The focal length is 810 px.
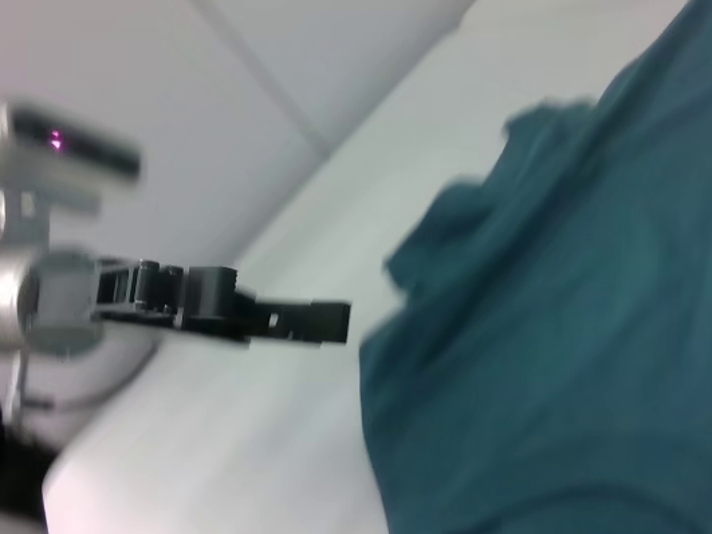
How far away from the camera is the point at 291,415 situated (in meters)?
0.53

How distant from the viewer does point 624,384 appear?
350mm

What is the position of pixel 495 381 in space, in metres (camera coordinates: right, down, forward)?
(0.069, 0.057, 0.406)

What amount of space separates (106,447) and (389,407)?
0.37 metres

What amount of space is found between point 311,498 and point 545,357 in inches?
6.12

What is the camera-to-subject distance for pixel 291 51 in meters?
0.83

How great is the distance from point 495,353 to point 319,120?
49.9 centimetres

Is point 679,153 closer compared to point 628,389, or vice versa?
point 628,389

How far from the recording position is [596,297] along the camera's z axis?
398 millimetres

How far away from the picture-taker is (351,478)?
0.44 meters

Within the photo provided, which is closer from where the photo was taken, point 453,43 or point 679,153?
point 679,153

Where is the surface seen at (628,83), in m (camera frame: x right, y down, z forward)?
(0.161, -0.108, 0.489)

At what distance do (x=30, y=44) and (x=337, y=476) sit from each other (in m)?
0.52

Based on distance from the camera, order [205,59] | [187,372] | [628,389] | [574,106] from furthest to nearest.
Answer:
[205,59] > [187,372] > [574,106] > [628,389]

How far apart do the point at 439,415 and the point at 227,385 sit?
0.26 m

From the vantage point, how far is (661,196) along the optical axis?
41.4 centimetres

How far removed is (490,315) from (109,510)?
36.0 cm

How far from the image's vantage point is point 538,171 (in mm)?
482

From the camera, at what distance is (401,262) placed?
1.809 feet

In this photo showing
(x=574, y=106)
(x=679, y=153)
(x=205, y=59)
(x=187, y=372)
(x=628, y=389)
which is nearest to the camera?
(x=628, y=389)

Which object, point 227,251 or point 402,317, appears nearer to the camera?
point 402,317

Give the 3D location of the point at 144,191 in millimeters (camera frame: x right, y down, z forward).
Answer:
(-212, -76, 812)

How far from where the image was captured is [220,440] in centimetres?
57.5
